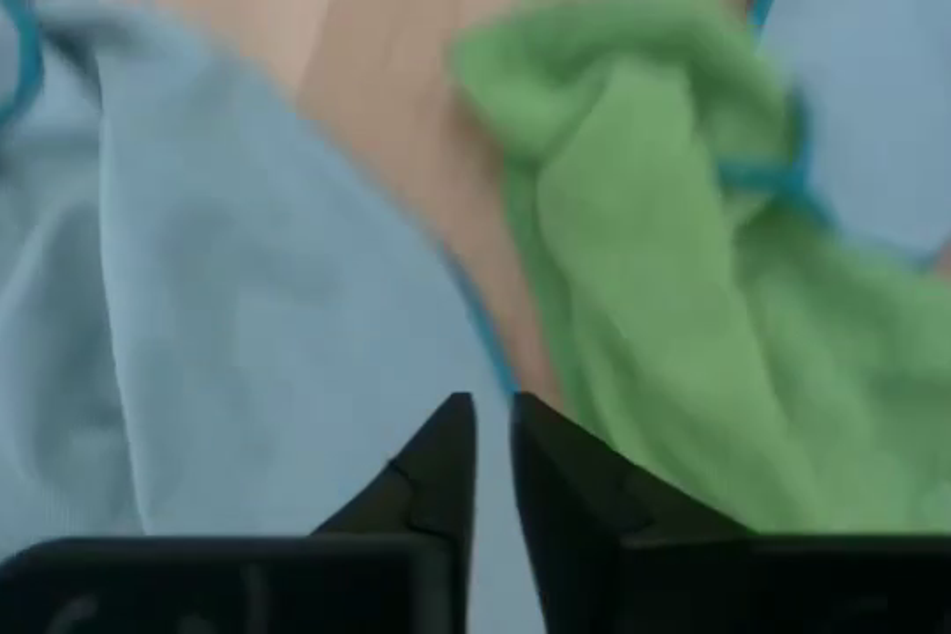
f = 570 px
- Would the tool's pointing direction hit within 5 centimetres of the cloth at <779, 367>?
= no
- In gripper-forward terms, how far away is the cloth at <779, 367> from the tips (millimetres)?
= 72
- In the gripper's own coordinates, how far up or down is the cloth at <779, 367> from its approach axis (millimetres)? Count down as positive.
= 22
